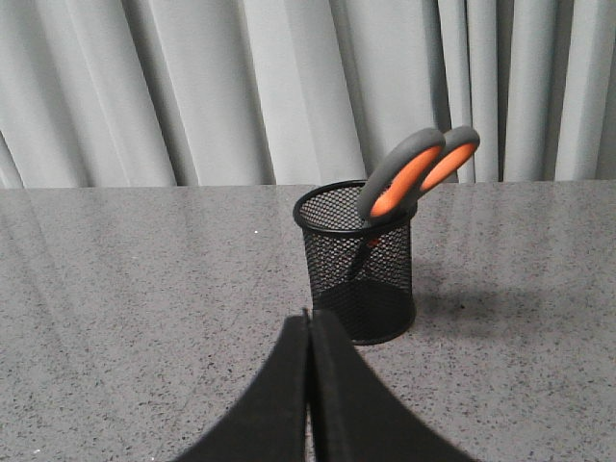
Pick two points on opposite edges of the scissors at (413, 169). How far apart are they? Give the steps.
Real span ≈ 7.9 cm
Edge pixels: (362, 217), (461, 126)
Apparent span = √((461 - 362)² + (217 - 126)²) = 134 px
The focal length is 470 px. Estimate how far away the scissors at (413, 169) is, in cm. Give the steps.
Distance = focal length · real span / apparent span = 470 · 7.9 / 134 = 27.7 cm
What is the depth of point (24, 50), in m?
0.668
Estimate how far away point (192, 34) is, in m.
0.598
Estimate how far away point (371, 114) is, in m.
0.620
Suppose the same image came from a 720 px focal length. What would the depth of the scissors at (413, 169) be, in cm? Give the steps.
Distance = focal length · real span / apparent span = 720 · 7.9 / 134 = 42.4 cm
